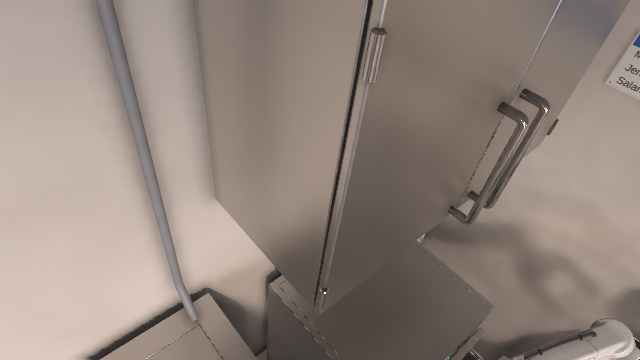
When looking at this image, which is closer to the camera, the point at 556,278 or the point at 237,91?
the point at 237,91

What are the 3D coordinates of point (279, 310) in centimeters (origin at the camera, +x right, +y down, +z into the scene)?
(-11.8, 38.1, 120.7)

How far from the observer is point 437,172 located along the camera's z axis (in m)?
0.676

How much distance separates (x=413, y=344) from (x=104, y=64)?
3.181 feet

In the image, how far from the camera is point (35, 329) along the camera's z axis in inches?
29.81

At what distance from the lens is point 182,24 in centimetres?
59.6

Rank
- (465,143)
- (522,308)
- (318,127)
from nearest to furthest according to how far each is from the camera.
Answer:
(318,127) → (465,143) → (522,308)

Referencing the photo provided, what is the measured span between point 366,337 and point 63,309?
710 millimetres

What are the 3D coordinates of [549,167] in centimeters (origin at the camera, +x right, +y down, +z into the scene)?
(86.2, -4.7, 155.2)

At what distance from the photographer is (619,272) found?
1515 mm

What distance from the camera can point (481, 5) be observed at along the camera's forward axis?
44.2 centimetres

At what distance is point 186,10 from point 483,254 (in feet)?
5.921

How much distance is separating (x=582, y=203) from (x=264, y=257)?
1176mm

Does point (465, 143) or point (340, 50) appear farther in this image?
point (465, 143)

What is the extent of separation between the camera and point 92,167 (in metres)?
0.637

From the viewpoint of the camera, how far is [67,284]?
744 millimetres

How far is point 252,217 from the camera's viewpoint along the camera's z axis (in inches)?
29.71

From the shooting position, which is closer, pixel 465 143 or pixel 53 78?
pixel 53 78

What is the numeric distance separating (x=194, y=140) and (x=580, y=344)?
38.11 inches

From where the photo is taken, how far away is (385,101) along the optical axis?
42.7 cm

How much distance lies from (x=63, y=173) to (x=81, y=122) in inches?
3.45

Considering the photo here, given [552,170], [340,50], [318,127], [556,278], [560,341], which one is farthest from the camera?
[556,278]

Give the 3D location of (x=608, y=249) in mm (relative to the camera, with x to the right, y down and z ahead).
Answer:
(1054, 254, 1511)
